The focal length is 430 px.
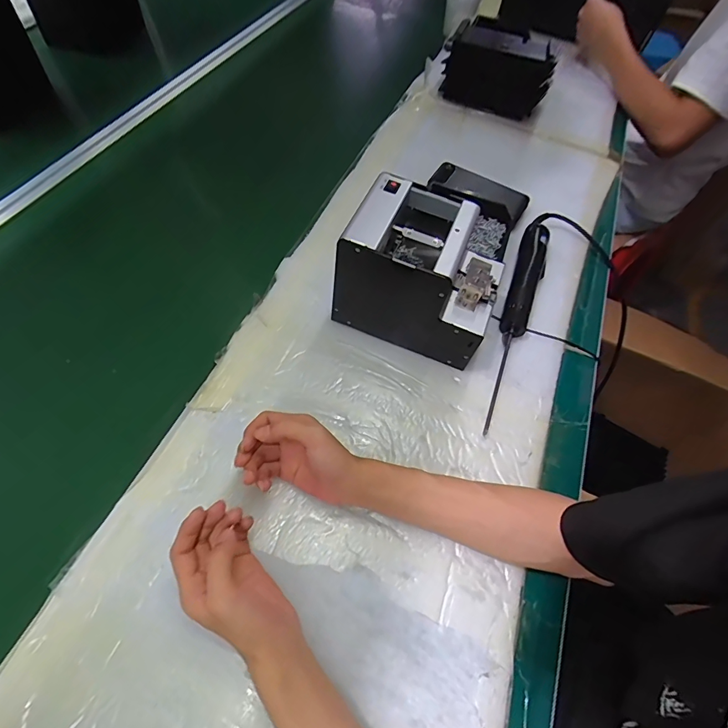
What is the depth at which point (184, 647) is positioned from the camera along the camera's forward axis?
35.9 centimetres

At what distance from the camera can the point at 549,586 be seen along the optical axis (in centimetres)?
40.6

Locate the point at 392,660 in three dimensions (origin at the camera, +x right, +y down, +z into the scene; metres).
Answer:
(0.025, 0.257, 0.369)

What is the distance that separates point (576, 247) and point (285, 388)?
1.625ft

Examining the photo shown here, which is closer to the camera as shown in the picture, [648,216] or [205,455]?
[205,455]

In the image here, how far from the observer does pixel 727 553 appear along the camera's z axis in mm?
274

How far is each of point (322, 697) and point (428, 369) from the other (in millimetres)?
339

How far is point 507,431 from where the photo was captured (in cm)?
49.2

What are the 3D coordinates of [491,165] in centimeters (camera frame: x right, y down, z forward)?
(26.4, -41.2, 88.4)

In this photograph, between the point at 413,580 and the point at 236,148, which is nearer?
the point at 413,580

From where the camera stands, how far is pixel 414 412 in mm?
493

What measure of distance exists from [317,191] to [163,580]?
5.655 feet

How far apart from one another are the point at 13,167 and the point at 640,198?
1367mm

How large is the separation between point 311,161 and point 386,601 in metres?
1.719

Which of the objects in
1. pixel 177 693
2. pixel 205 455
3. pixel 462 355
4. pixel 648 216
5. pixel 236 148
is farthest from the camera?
pixel 236 148

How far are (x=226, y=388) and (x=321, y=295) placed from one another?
181 millimetres

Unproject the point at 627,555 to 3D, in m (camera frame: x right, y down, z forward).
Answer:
(0.208, 0.151, 0.335)

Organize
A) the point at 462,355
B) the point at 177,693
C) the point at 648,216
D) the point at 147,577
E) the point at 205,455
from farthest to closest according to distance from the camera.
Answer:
the point at 648,216
the point at 462,355
the point at 205,455
the point at 147,577
the point at 177,693

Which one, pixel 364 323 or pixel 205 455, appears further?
pixel 364 323

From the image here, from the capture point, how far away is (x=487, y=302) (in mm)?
496

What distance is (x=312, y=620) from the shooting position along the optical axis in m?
0.377

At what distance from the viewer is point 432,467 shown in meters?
0.460

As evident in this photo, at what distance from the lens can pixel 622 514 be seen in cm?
34.4
